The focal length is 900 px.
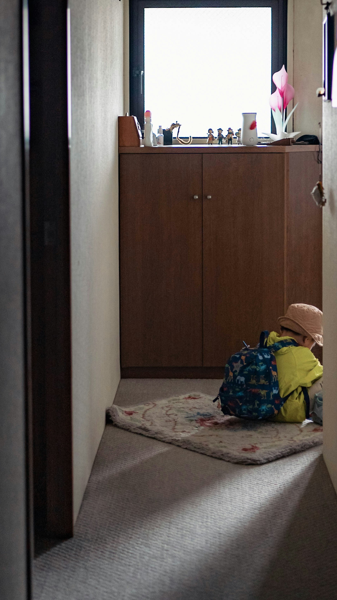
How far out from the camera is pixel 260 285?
16.4ft

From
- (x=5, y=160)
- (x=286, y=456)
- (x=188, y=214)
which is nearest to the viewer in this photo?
(x=5, y=160)

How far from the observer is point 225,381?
4.35 m

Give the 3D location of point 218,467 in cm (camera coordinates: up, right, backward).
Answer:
(-68, 21, -381)

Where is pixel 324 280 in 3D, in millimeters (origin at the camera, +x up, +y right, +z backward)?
(80, 644, -3704)

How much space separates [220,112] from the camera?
5456mm

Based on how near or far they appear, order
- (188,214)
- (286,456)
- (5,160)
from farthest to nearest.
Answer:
1. (188,214)
2. (286,456)
3. (5,160)

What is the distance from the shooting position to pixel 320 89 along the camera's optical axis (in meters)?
3.94

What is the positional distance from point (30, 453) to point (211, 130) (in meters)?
3.28

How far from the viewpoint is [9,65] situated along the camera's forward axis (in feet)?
6.71

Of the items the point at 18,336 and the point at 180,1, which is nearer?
the point at 18,336

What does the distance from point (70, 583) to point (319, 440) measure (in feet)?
5.23

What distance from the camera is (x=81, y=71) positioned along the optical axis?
131 inches

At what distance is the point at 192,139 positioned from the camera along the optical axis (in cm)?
542

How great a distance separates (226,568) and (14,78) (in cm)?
170

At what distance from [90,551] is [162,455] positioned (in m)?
0.92

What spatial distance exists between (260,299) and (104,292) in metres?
1.15

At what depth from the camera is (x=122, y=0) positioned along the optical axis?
5.24 meters

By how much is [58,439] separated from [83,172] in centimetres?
102

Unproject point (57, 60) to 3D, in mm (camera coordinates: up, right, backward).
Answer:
(790, -371, -2915)

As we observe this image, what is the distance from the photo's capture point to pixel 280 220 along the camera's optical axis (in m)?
4.96

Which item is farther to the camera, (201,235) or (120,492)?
(201,235)

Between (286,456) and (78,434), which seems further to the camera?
(286,456)
